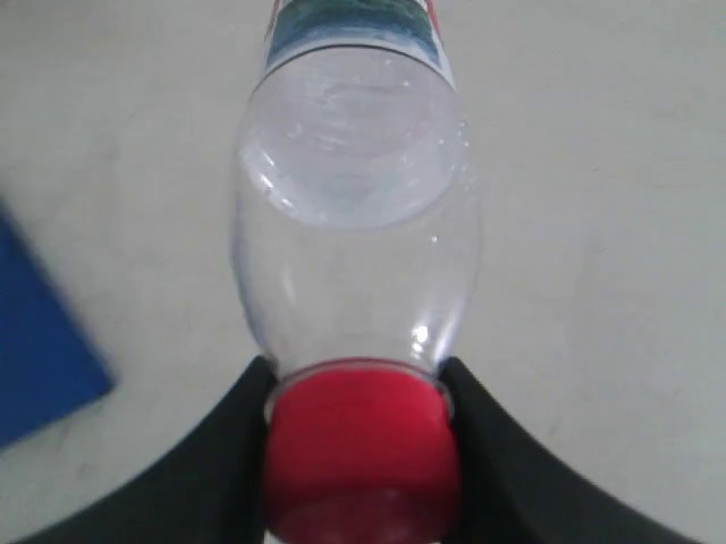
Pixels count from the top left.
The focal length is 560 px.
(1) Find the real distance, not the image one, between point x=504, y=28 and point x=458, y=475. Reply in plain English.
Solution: approx 31.0 cm
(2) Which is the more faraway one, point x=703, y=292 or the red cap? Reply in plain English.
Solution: The farther one is point x=703, y=292.
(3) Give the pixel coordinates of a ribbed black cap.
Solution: I don't see the ribbed black cap anywhere in the frame.
